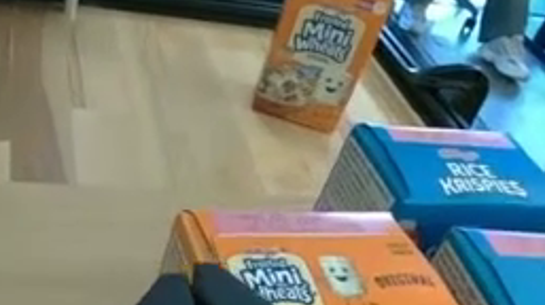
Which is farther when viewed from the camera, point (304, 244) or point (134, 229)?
point (134, 229)

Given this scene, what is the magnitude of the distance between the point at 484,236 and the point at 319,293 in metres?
0.07

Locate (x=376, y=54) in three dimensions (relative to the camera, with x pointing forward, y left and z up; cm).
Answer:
(73.9, -10.0, 10.0)

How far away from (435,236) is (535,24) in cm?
372.0

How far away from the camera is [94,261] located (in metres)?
0.33

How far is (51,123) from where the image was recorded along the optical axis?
0.48 m

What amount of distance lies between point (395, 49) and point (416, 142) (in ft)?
1.55

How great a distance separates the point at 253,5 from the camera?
724mm

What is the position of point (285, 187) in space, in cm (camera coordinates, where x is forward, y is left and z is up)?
(51.1, -0.7, -2.5)

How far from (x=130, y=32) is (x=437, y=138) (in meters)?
0.41

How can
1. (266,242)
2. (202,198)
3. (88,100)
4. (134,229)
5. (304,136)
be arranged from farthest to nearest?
(304,136) > (88,100) > (202,198) > (134,229) > (266,242)

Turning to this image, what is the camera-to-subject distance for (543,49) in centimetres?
354.8

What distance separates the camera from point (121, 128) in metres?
0.51

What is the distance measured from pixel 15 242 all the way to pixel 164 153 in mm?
183

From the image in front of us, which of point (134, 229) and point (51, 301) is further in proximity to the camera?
point (134, 229)

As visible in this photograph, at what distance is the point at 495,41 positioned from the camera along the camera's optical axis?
3.38m

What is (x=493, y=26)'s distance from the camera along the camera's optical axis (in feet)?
11.09

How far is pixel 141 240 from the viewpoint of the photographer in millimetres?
355

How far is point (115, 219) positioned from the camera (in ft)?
1.19

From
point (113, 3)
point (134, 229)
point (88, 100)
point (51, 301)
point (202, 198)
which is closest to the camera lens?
point (51, 301)

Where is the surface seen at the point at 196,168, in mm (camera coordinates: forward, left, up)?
(493, 56, -11)

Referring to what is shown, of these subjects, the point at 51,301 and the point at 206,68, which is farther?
the point at 206,68

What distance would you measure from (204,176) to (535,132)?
2583 mm
